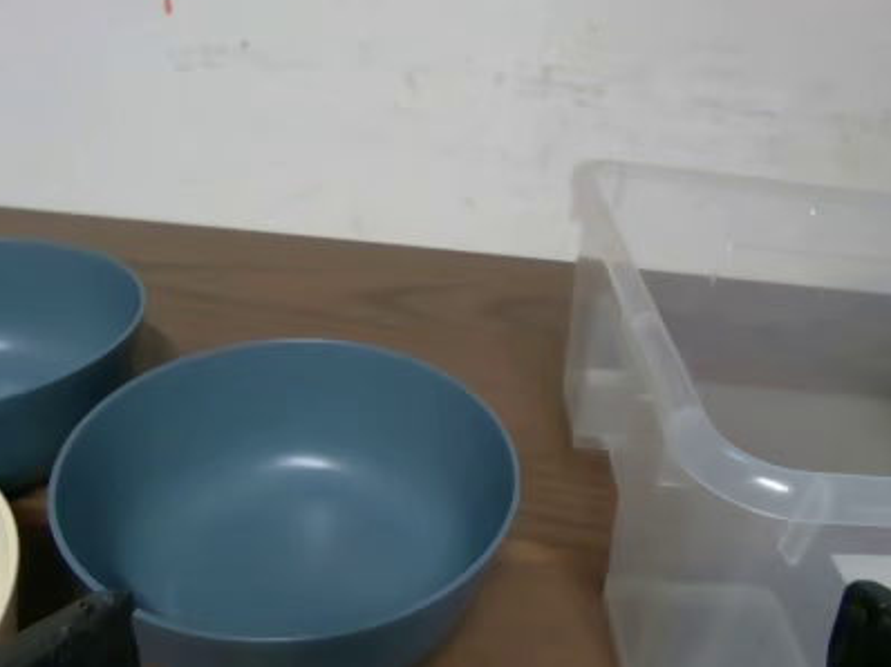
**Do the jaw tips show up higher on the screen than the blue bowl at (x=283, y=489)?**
no

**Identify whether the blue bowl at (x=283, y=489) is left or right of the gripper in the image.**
left

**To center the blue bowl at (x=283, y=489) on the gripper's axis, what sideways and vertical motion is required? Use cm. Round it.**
left: 9 cm, then down: 13 cm

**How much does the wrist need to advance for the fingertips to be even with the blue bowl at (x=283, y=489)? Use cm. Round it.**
~21 cm

